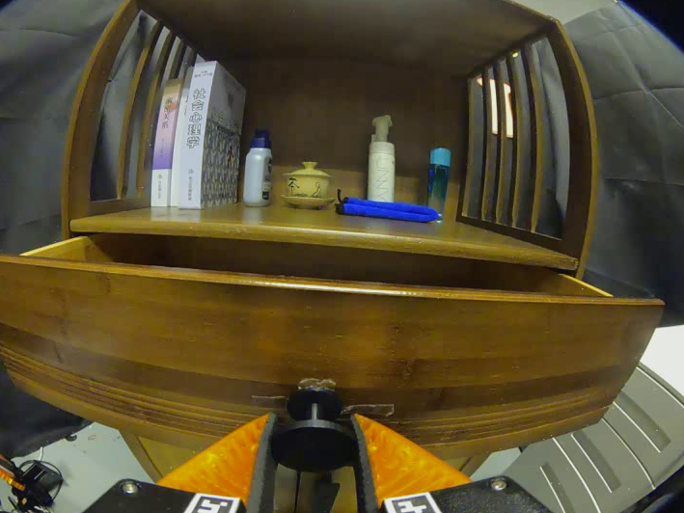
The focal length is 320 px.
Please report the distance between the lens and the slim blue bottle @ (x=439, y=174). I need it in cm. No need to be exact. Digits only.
49
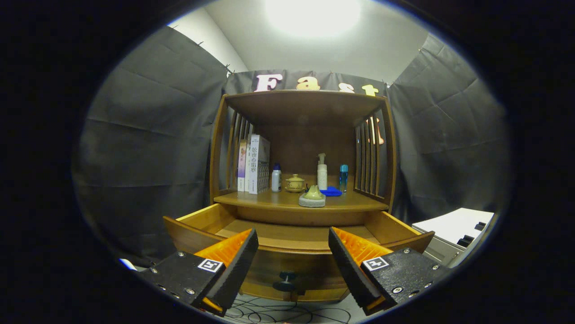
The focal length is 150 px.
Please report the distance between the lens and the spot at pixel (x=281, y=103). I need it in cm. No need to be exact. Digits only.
47
